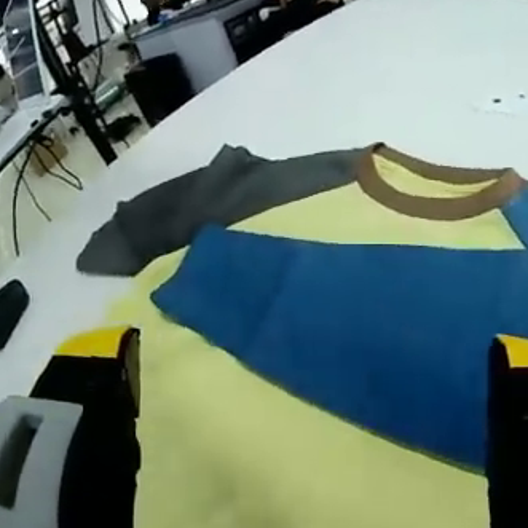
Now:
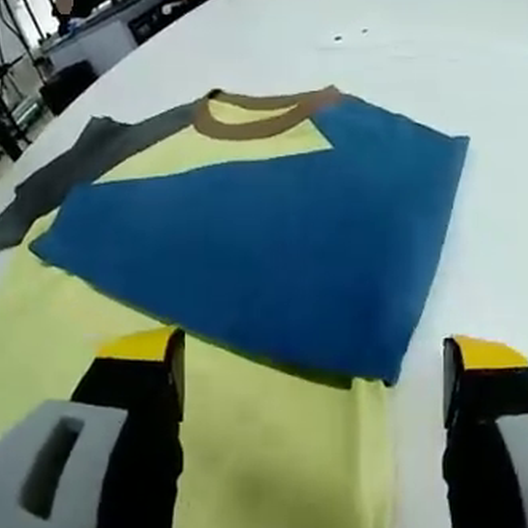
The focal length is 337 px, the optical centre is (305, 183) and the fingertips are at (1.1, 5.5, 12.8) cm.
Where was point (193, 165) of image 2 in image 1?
[364, 238]
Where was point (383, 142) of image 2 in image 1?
out of view
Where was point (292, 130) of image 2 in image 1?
[479, 217]
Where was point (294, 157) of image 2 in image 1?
[483, 252]
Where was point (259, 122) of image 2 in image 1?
[439, 199]
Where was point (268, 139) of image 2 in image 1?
[451, 223]
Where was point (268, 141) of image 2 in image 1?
[451, 225]
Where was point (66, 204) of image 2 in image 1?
[195, 248]
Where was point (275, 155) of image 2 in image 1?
[461, 246]
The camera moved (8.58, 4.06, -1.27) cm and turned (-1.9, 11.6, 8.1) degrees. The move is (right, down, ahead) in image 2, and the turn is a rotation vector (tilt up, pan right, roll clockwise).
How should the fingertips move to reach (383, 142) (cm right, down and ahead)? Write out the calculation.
In image 1: out of view, so can't triangulate
Depth ≈ 20.7 cm
Right of the camera = (x - centre x) × depth / focal length = (383 - 305) × 20.7 / 337 = 4.8 cm
Down from the camera = (y - centre y) × depth / focal length = (142 - 183) × 20.7 / 337 = -2.5 cm
From the fingertips = (right, down, depth) - fingertips = (4.8, -2.5, 20.7) - (1.1, 5.5, 12.8) = (3.7, -8.0, 7.9) cm
Between the fingers? no
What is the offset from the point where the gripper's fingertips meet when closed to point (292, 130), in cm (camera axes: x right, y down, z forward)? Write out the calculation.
In image 1: (479, 217)
Lens distortion: too large to triangulate
Depth ≈ 24.0 cm
Right of the camera = (x - centre x) × depth / focal length = (292 - 305) × 24.0 / 337 = -0.9 cm
Down from the camera = (y - centre y) × depth / focal length = (130 - 183) × 24.0 / 337 = -3.8 cm
From the fingertips = (right, down, depth) - fingertips = (-0.9, -3.8, 24.0) - (1.1, 5.5, 12.8) = (-2.0, -9.3, 11.2) cm
Between the fingers? no
